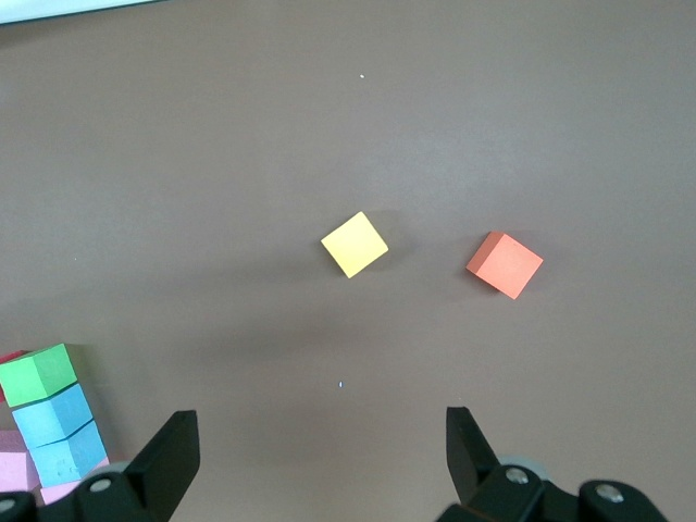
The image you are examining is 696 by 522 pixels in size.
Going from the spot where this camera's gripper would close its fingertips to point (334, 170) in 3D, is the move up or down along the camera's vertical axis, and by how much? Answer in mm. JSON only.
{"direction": "up", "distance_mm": 186}

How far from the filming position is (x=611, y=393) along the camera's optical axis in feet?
1.94

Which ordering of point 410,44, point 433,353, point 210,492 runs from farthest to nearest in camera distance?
point 210,492, point 433,353, point 410,44

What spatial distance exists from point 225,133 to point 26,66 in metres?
0.29

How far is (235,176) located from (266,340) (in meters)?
0.24

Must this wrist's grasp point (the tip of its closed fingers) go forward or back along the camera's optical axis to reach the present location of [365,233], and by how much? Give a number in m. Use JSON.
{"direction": "forward", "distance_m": 0.362}

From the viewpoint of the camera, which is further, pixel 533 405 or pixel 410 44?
pixel 533 405

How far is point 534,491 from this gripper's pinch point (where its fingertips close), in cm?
8.5

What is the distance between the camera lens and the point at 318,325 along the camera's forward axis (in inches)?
23.78

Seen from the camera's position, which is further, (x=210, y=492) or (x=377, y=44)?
(x=210, y=492)

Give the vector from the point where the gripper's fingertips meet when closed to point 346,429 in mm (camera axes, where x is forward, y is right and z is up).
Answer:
(459, 4, -187)

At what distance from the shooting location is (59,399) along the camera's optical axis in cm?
59.1

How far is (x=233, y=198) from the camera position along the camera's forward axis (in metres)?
0.59

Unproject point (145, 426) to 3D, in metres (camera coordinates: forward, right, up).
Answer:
(0.640, -0.315, -0.252)

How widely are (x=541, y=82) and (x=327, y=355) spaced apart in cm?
46.9

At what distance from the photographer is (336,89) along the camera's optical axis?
561 millimetres

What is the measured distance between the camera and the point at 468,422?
133mm

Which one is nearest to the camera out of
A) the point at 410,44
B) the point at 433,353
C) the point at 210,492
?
the point at 410,44

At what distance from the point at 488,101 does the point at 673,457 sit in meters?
0.57

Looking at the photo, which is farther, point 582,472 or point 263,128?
point 582,472

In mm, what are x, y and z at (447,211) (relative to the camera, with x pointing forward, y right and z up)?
(574, 132, 70)

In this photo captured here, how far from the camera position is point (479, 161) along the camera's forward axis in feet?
1.85

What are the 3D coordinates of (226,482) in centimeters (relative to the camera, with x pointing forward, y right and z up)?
(64.4, -19.1, -33.9)

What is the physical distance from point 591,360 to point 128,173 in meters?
0.70

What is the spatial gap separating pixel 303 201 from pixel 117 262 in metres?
0.29

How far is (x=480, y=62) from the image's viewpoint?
54.7 centimetres

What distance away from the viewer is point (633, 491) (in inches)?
3.74
